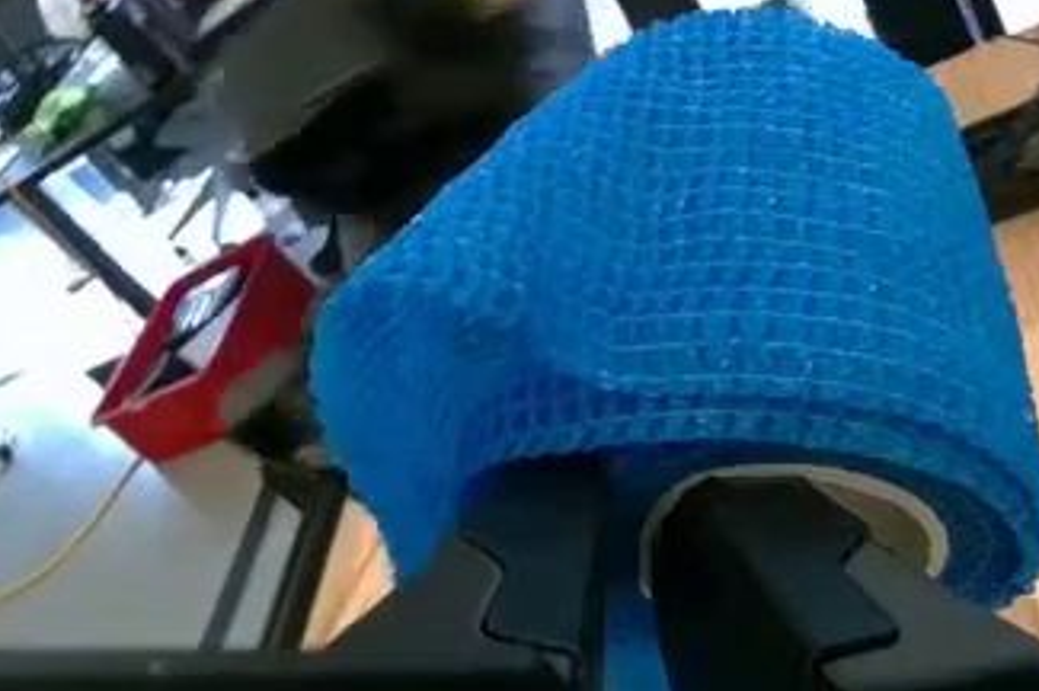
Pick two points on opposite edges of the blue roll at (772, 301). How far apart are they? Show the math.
Physical size ~ 6.7 cm
Endpoints: (350, 280), (1011, 313)
Apparent size = sqrt((1011 - 350)**2 + (313 - 280)**2) = 662 px
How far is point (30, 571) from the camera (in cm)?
269.6
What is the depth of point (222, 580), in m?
2.158
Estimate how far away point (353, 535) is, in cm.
75.1
